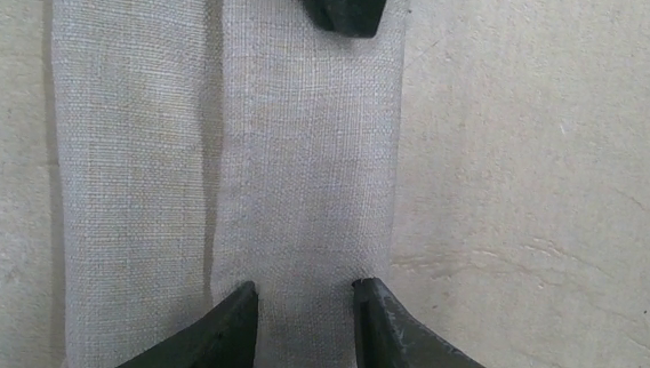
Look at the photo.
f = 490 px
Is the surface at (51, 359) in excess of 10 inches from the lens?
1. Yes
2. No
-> 2.
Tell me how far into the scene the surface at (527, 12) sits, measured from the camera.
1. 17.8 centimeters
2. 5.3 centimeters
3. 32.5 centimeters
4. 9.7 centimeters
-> 1.
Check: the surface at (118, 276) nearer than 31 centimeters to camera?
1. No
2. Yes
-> 2.
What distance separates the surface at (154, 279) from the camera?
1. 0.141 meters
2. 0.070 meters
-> 1.
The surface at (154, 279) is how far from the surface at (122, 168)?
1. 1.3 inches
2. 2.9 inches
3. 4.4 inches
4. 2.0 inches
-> 1.
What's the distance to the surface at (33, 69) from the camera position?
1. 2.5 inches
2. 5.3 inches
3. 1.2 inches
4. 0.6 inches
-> 2.
